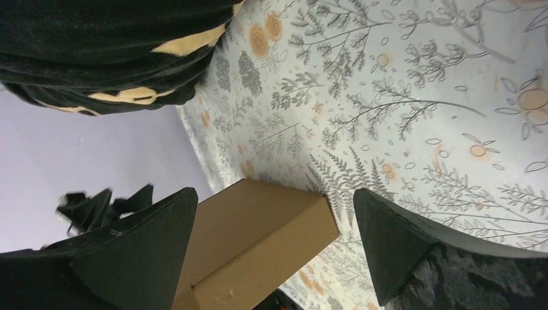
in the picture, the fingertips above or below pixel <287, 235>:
above
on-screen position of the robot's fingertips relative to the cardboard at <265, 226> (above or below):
above
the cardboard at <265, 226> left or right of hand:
left
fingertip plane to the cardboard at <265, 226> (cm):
7
